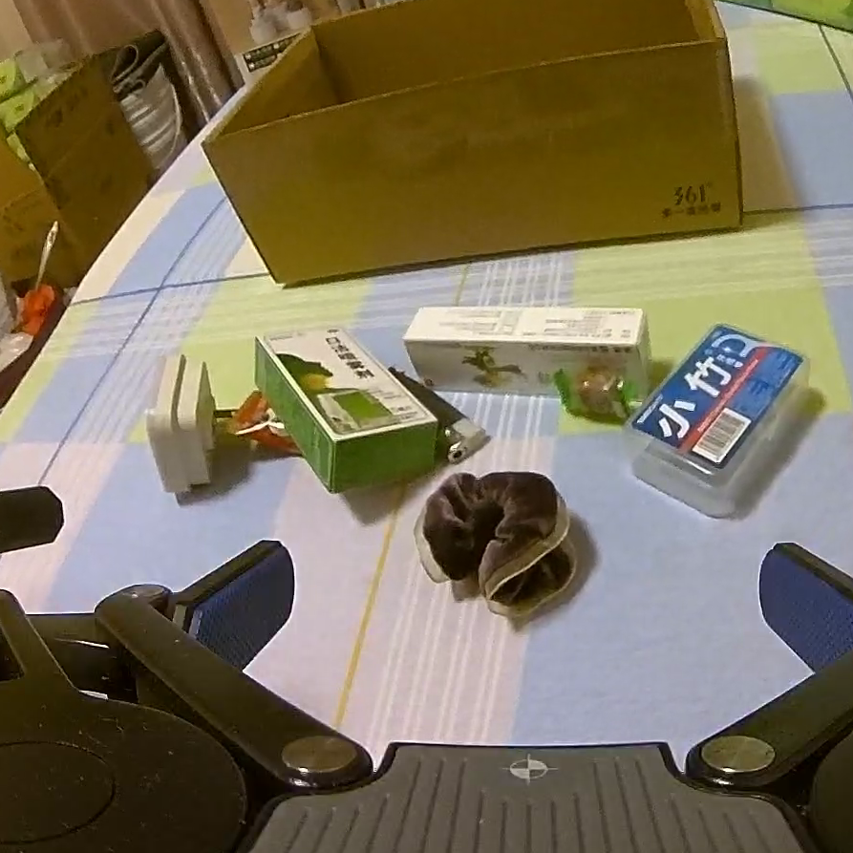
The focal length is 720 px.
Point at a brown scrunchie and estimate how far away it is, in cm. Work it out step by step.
Position in the image: (500, 524)
Edges: (494, 472), (494, 610)
Apparent size = 610 − 472 = 138 px
Real size ≈ 5.8 cm
Distance = focal length × real size / apparent size = 720 × 5.8 / 138 = 30.3 cm
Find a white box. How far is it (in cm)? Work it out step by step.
Position in the image: (458, 348)
Edges: (526, 392), (527, 307)
Apparent size = √((527 − 526)² + (392 − 307)²) = 85 px
Real size ≈ 4.4 cm
Distance = focal length × real size / apparent size = 720 × 4.4 / 85 = 37.3 cm
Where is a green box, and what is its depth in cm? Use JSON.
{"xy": [346, 412], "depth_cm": 33.0}
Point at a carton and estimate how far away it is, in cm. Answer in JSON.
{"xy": [564, 106], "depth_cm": 37.9}
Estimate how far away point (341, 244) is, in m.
0.470
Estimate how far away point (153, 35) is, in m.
1.477
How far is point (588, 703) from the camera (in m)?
0.253
